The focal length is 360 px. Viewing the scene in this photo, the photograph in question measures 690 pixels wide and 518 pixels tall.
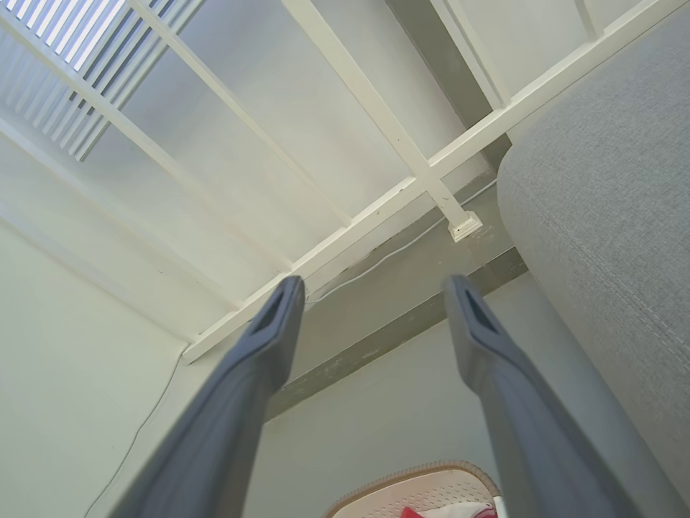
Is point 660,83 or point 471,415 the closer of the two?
point 660,83

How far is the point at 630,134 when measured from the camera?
27.4 cm

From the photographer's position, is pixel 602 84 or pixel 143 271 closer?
pixel 602 84

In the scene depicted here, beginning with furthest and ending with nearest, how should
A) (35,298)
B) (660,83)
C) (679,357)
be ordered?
(35,298) → (660,83) → (679,357)

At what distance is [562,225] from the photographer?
300 millimetres

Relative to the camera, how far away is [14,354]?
2.650ft

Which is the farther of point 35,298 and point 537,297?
point 35,298

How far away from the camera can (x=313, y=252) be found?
84.5cm

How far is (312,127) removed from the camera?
2.982 ft

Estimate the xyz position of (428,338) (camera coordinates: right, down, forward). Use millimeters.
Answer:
(180, 173, 759)

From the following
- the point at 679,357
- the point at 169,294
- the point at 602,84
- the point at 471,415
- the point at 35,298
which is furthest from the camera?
the point at 169,294

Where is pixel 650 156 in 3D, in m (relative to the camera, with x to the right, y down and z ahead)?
(0.230, -0.077, 0.248)

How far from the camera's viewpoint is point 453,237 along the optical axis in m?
0.81

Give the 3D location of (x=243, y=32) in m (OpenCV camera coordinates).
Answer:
(-0.230, -0.511, 0.791)

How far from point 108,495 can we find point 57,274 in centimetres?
58.4

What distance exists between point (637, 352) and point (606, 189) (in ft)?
0.42

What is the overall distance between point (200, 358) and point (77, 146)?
626mm

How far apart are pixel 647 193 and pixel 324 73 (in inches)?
30.24

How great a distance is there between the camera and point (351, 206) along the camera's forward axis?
40.19 inches

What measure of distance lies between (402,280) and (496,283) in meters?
0.22

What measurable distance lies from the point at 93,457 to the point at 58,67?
2.978ft

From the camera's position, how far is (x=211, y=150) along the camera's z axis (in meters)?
0.94

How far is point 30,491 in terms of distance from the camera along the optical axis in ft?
2.70
